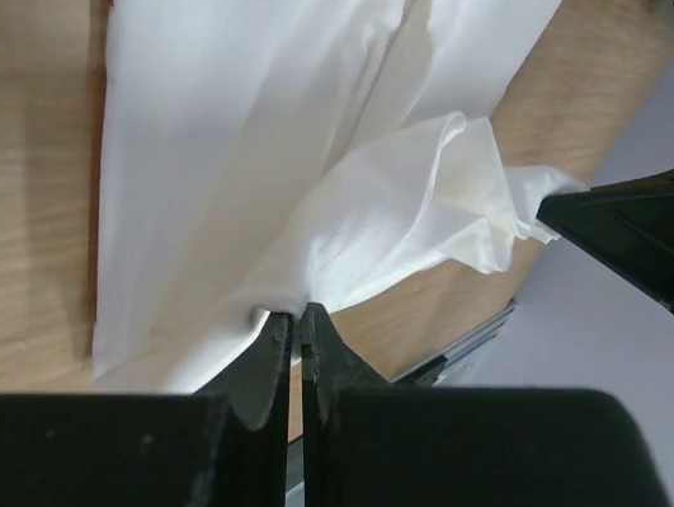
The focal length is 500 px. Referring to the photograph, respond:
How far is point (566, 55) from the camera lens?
371mm

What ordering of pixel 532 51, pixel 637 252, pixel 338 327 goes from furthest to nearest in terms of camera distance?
pixel 338 327, pixel 532 51, pixel 637 252

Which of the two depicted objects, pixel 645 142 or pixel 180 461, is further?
pixel 645 142

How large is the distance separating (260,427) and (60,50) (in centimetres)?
13.5

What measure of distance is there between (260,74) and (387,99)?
0.250 feet

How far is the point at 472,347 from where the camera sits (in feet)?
2.564

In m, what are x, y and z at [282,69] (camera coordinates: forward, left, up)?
(0.190, 0.021, 0.071)

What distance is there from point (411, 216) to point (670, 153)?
59.4 cm

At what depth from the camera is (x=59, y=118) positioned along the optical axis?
0.144 meters

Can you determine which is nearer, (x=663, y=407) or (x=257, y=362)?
(x=257, y=362)

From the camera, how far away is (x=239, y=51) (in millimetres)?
167

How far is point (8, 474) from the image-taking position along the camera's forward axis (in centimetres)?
2.9

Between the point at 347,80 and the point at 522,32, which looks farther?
the point at 522,32

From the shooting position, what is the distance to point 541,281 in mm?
790

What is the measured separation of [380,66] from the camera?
0.227 m

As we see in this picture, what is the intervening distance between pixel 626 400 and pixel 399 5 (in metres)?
0.732

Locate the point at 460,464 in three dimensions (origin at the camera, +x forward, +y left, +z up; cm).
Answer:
(3.2, -0.8, -1.3)

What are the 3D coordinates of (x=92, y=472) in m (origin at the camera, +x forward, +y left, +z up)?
(0.030, 0.015, -0.013)

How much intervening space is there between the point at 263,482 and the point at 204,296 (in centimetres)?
18.7

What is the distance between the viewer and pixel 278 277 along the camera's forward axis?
0.495 ft

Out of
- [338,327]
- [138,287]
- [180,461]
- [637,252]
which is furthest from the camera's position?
[338,327]

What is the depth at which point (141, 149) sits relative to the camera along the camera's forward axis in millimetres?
167

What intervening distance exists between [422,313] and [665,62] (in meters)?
0.401
